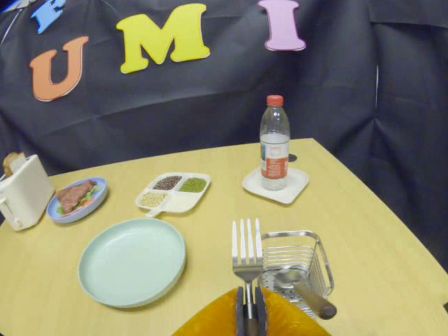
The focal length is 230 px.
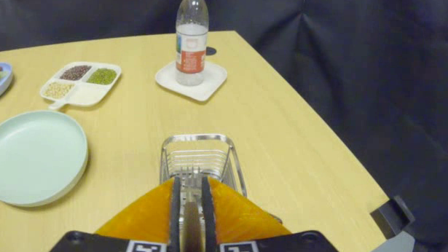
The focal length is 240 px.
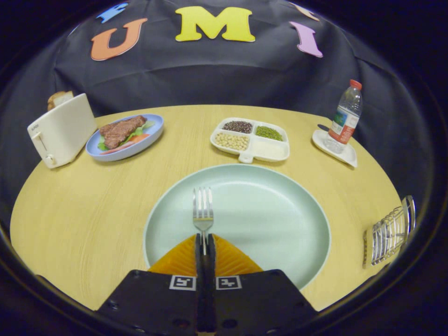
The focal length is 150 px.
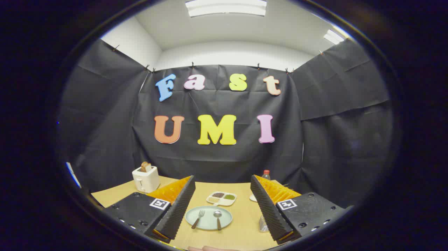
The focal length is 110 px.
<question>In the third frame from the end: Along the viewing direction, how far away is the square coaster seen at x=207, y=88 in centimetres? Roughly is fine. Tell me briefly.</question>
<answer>The depth is 47 centimetres.</answer>
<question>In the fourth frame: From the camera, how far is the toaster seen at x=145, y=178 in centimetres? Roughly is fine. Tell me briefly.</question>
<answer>Depth: 44 centimetres.</answer>
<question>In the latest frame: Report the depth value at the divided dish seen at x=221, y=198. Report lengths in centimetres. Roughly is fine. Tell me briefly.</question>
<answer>Somewhere near 54 centimetres.</answer>
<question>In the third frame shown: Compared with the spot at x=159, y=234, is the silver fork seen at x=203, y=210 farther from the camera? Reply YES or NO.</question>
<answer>YES</answer>
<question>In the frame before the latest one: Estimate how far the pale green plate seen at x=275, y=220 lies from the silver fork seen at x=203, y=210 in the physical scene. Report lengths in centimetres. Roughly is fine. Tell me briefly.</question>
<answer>Best guess: 9 centimetres.</answer>
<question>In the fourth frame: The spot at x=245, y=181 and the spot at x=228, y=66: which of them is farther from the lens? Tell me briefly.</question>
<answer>The spot at x=228, y=66 is further.</answer>
